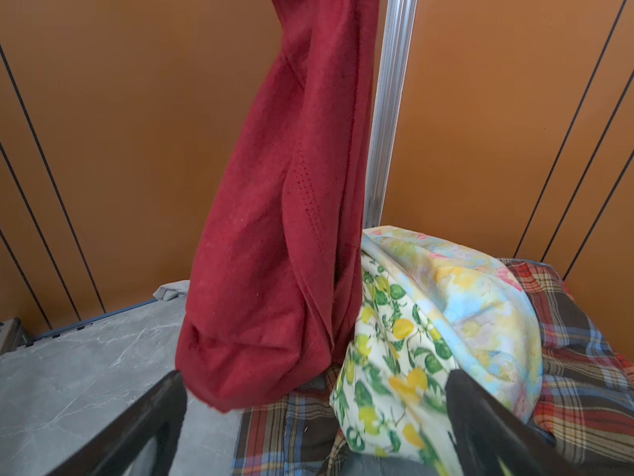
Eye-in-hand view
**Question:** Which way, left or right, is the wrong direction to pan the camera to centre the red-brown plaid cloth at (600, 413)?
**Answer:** left

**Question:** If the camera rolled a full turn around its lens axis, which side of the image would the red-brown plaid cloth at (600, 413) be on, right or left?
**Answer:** right

